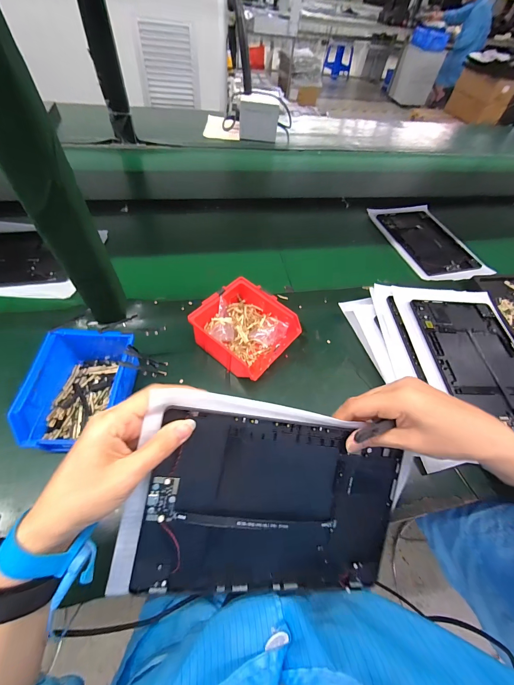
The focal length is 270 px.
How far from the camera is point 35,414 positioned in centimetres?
32.5

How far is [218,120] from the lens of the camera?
3.283ft

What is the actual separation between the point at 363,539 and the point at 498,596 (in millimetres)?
476

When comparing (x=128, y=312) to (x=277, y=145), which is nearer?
(x=128, y=312)

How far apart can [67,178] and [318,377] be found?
15.95 inches

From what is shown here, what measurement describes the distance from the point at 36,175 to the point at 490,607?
959mm

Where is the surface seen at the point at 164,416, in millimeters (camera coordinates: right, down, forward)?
(-75, 60, 224)

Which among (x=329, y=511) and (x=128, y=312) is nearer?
(x=329, y=511)

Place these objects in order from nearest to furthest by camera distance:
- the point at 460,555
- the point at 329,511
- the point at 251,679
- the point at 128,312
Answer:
the point at 251,679 → the point at 329,511 → the point at 128,312 → the point at 460,555

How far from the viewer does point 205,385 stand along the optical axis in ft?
1.37

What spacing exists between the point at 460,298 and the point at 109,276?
23.88 inches

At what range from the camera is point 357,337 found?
0.49 m

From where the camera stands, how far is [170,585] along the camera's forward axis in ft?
0.76

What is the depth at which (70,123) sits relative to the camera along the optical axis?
973 mm

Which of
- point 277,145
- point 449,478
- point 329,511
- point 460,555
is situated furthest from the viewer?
point 277,145

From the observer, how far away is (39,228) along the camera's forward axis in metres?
0.30

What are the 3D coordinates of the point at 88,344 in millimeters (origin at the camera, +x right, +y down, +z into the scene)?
(-252, 3, 412)

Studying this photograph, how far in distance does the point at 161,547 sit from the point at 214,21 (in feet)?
9.20

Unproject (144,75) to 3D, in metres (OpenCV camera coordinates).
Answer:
(-0.837, -1.979, 2.035)

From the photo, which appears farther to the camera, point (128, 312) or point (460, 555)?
point (460, 555)

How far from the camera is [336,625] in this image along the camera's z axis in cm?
23.6

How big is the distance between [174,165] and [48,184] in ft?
2.69

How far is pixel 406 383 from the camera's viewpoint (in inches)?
9.27
